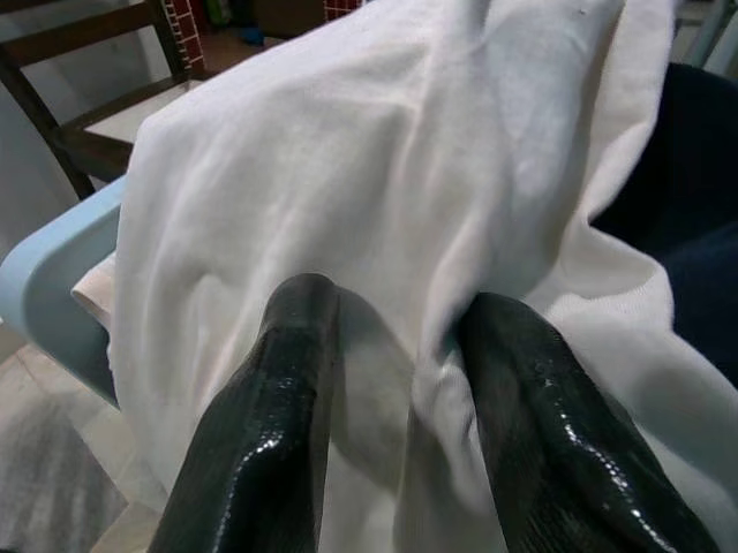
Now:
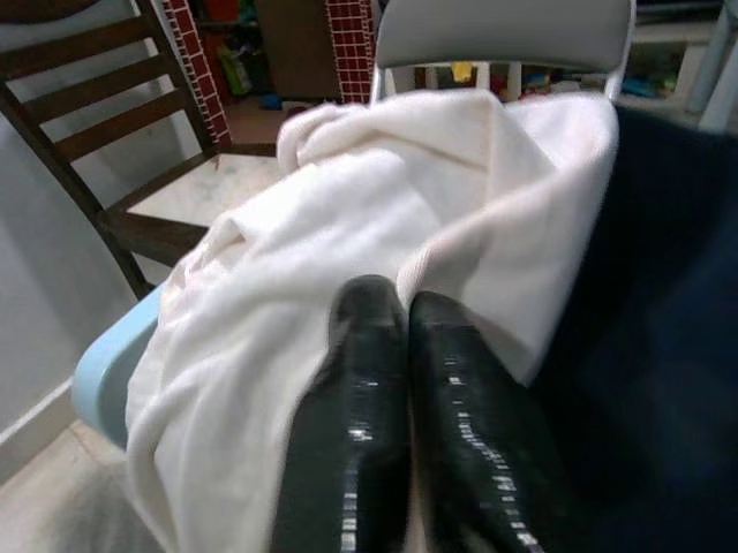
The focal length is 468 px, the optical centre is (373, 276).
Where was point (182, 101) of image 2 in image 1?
[152, 16]
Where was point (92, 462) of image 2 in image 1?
[39, 391]
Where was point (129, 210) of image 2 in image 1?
[87, 128]
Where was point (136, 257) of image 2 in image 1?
[92, 180]
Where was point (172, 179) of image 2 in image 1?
[137, 100]
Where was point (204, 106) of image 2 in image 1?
[177, 26]
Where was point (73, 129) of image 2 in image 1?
[24, 30]
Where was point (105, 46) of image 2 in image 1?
out of view
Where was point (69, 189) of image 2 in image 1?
[19, 98]
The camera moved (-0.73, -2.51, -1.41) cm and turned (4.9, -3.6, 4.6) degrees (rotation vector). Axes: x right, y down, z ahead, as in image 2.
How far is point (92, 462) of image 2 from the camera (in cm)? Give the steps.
In image 1: (39, 391)
Lens distortion: small
Corrected for the turn = (39, 391) rotated by (-4.9, 3.6, -4.6) degrees = (85, 454)
Shift in y = 454 − 462 = -8 px, too small to triangulate
Depth ≈ 96.6 cm
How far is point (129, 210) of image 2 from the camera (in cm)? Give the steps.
In image 1: (87, 128)
Lens distortion: small
Corrected for the turn = (87, 128) rotated by (-4.9, 3.6, -4.6) degrees = (123, 196)
Shift in y = 196 − 210 = -14 px
Pixels from centre = 196 − 276 = -80 px
Depth = (focal length × move down − pixels from centre × move ahead) ÷ shift = (468 × (-2.51) − (-80) × (-1.41)) ÷ (-14) = (-1174.68 − 112.8) ÷ (-14) = -1287.48 ÷ (-14) = 92.0 cm
